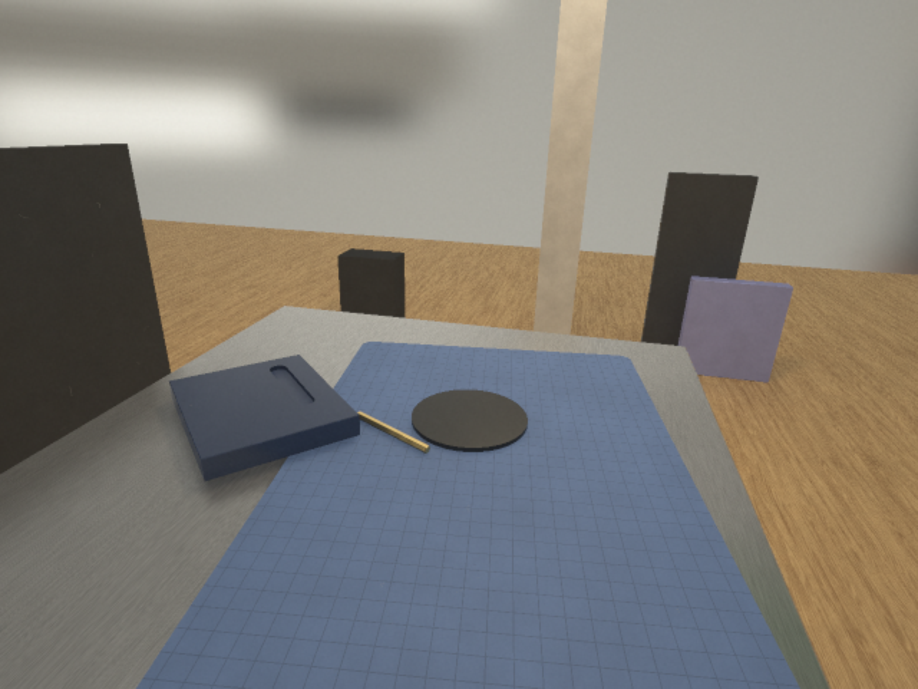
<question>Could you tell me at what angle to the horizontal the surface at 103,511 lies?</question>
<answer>about 0 degrees</answer>
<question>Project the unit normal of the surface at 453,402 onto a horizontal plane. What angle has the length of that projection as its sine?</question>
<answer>about 0 degrees</answer>
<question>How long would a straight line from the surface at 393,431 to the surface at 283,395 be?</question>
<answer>about 10cm</answer>
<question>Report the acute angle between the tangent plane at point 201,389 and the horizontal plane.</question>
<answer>about 0 degrees</answer>
